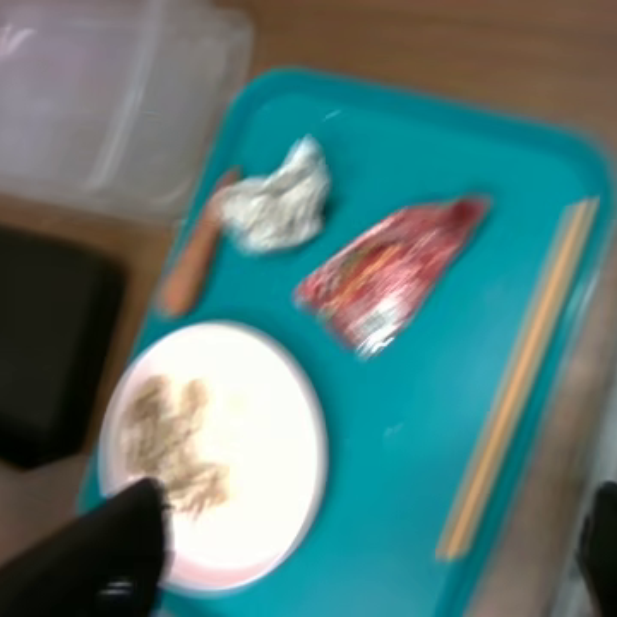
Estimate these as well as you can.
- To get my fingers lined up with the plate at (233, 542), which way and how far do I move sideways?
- left 4.0 in
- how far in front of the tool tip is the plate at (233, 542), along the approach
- 8.6 in
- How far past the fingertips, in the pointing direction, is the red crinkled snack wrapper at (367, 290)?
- 10.9 in
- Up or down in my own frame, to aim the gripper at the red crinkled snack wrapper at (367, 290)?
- down
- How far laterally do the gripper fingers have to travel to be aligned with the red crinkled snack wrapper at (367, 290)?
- left 0.3 in
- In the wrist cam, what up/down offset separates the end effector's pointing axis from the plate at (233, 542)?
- down 9.7 in
